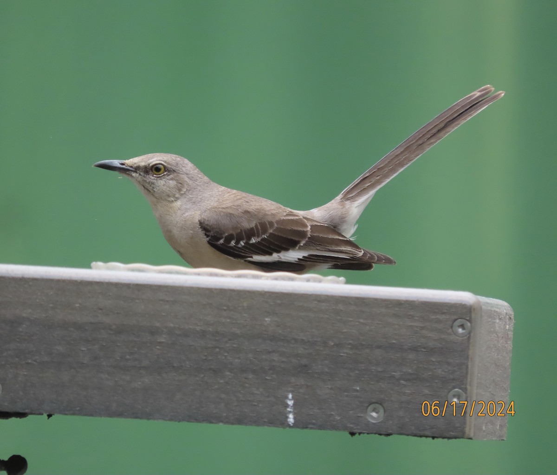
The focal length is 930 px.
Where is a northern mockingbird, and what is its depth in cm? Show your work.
Pixel: (269, 222)
Edge pixels: (161, 228), (501, 94)
Size in the image = sqrt((501 - 161)^2 + (228 - 94)^2) = 365 px
True size: about 19.8 cm
Depth = focal length * true size / size in the image = 930 * 19.8 / 365 = 50.4 cm
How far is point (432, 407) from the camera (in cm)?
31.8
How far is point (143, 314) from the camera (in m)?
0.322
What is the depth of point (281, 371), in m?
0.320
